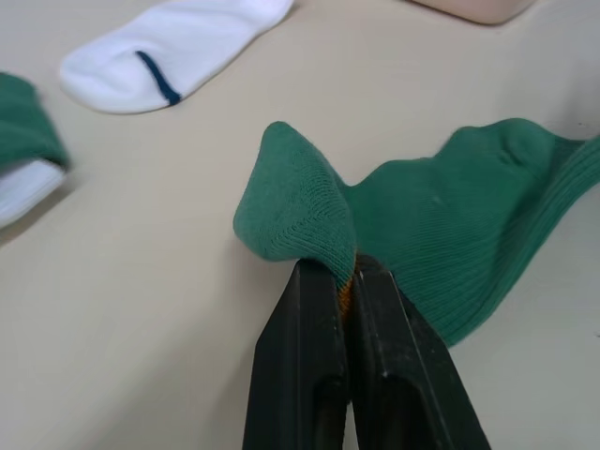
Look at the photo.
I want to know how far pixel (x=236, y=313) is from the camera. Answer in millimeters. 123 millimeters.
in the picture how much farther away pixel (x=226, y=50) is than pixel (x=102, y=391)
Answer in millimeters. 130 millimeters.
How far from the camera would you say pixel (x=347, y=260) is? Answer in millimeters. 79 millimeters.
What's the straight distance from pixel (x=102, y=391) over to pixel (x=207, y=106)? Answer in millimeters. 148 millimeters.
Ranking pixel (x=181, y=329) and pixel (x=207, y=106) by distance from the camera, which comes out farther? Pixel (x=207, y=106).
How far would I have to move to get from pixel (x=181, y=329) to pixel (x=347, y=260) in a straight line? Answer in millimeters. 67 millimeters.
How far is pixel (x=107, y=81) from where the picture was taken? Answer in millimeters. 199 millimeters.
